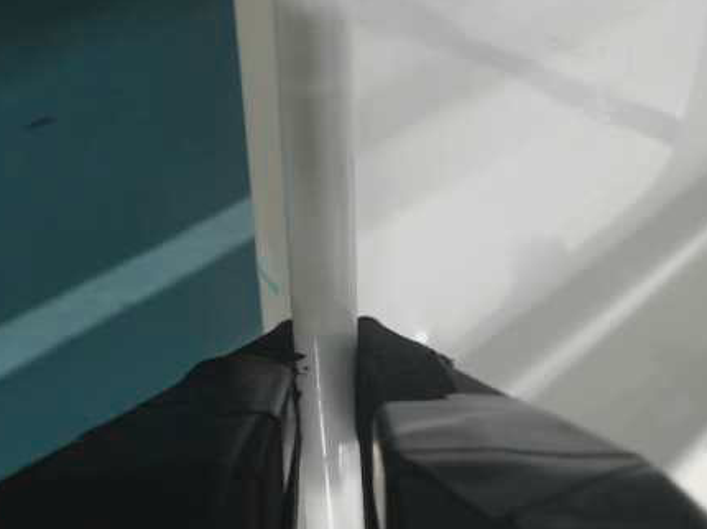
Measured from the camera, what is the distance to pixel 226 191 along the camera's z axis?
0.27 meters

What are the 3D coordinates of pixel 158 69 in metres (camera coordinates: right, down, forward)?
(-0.046, -0.046, 0.248)

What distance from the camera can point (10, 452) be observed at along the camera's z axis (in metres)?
0.25

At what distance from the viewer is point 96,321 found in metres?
0.26

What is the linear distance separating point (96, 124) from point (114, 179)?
0.047 ft

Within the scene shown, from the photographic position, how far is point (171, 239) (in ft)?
0.87

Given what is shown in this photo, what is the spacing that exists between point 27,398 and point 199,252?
0.06 m

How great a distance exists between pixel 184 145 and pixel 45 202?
0.128ft

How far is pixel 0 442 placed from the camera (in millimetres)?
247

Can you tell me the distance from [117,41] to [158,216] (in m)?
0.04

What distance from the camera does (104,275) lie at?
254 mm

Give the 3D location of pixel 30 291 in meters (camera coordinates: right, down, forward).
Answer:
(-0.075, 0.006, 0.241)

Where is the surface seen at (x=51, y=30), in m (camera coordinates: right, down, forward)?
(-0.066, -0.051, 0.228)

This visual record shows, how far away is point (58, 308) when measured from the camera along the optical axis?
9.75 inches

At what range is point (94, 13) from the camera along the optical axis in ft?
0.77

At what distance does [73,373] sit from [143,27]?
0.280ft

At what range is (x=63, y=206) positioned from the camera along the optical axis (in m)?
0.24
